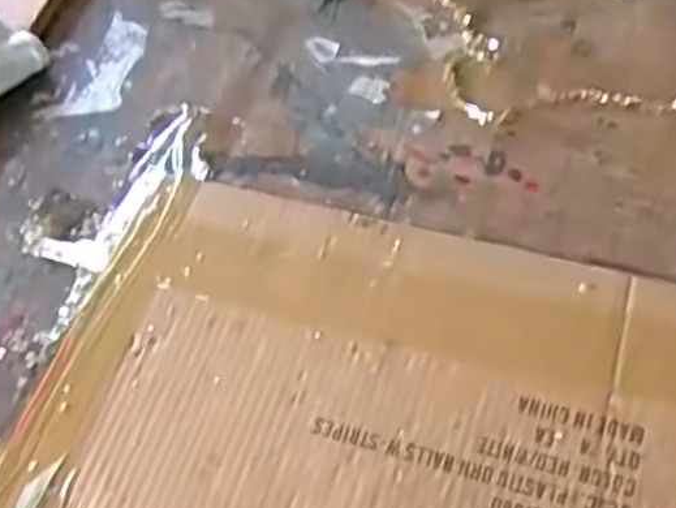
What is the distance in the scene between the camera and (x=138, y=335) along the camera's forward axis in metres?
0.486

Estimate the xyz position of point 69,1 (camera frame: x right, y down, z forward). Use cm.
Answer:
(-21.7, -19.8, 67.8)

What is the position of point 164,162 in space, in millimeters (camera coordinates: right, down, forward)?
(-121, -61, 574)

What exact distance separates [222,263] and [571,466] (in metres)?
0.240

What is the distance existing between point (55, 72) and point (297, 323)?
0.966 ft

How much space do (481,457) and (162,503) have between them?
175 mm

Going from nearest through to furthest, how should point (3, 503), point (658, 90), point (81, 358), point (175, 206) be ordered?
point (3, 503), point (81, 358), point (175, 206), point (658, 90)

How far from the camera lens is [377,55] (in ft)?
2.091

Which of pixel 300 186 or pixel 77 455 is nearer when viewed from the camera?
pixel 77 455

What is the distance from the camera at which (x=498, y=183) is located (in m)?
0.562

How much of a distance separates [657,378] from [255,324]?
23.0cm

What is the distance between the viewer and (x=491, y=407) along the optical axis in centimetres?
45.6

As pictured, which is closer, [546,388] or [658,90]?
[546,388]

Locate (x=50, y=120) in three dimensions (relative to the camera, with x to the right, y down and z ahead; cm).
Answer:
(-21.3, -9.6, 60.8)

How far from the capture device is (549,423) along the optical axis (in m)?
0.450

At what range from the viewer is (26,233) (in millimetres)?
543

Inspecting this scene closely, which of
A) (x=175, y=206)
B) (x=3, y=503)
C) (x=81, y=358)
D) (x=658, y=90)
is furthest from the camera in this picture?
(x=658, y=90)

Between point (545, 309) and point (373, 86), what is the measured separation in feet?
0.718

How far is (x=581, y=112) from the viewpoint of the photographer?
597 millimetres

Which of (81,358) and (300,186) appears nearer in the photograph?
(81,358)

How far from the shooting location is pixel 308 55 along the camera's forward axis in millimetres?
638

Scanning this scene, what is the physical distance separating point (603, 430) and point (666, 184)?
7.46 inches

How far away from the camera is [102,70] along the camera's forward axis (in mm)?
639
